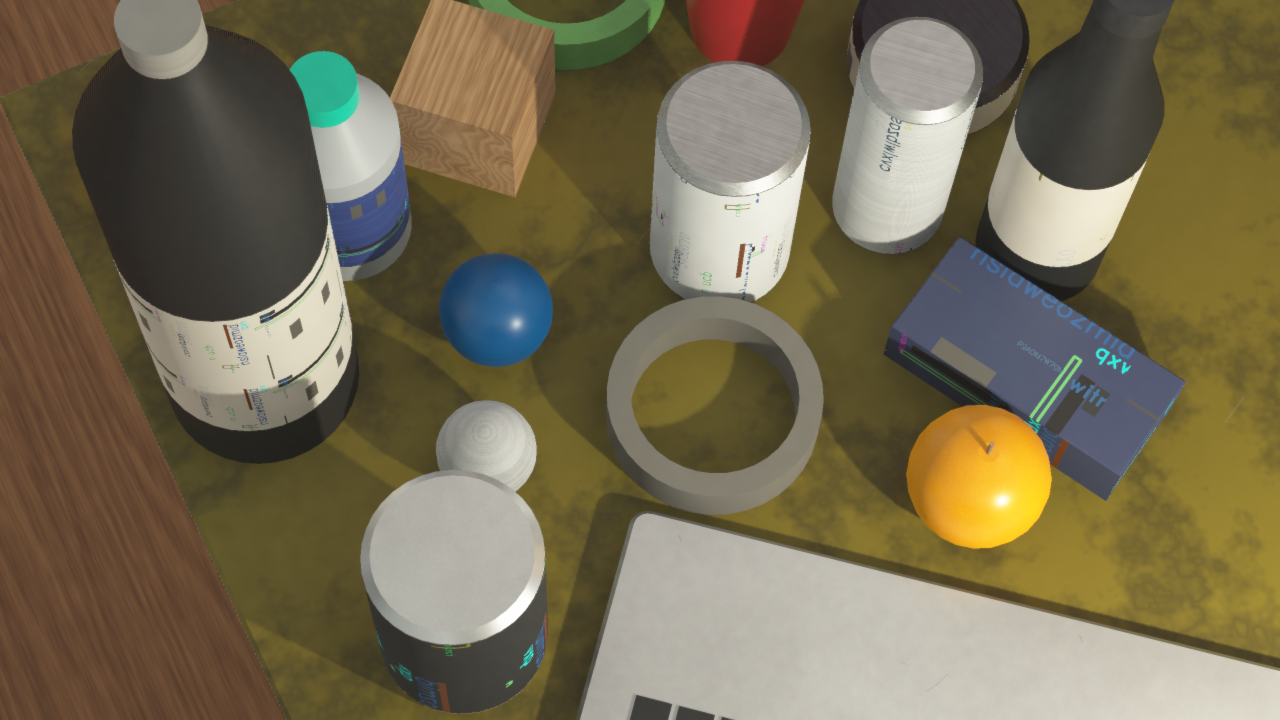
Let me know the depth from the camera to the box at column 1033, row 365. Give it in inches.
43.7 in

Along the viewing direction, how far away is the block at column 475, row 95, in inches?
44.4 in

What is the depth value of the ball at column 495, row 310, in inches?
43.2 in

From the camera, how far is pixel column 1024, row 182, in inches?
42.3 in

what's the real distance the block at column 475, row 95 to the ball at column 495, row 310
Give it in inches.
4.1 in

